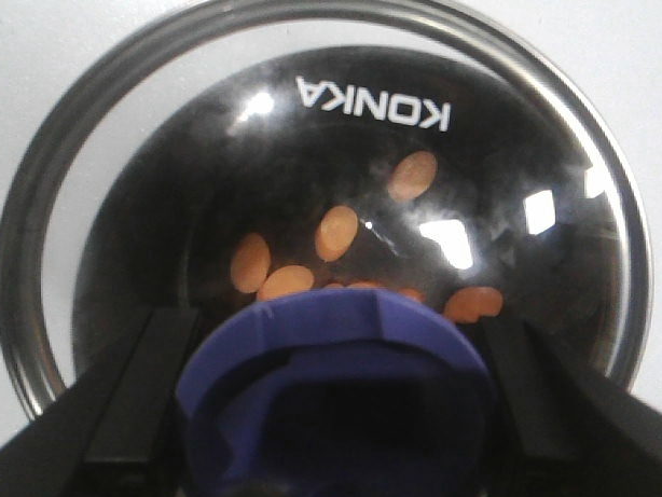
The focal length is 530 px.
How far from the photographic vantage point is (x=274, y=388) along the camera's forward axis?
0.294 ft

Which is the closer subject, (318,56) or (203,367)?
(203,367)

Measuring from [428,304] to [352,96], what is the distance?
8.4 cm

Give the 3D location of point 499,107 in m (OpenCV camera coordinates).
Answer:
(0.056, -0.047, 0.173)

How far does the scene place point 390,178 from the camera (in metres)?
0.199

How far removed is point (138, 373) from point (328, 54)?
0.128 m

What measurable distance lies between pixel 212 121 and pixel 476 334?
11.8cm

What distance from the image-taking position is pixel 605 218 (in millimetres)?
164

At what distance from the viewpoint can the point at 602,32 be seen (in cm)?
23.8

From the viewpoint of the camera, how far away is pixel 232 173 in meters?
0.190

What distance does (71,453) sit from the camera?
0.239ft

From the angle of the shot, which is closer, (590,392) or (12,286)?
(590,392)

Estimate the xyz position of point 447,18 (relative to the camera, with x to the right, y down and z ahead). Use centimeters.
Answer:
(3.6, -7.0, 16.0)

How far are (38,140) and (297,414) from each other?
0.109 meters

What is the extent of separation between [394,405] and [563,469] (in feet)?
0.089

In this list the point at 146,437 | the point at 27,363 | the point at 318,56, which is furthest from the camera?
the point at 318,56

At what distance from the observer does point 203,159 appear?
0.605 feet

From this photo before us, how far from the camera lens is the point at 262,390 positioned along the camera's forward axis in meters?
0.090

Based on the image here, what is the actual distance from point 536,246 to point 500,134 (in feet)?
0.133

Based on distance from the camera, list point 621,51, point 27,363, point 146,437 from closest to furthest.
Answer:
1. point 146,437
2. point 27,363
3. point 621,51

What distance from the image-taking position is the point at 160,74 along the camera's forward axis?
165 mm

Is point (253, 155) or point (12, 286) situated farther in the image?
point (253, 155)

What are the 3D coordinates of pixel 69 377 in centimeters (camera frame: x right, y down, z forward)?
(-7.6, 3.8, 15.9)
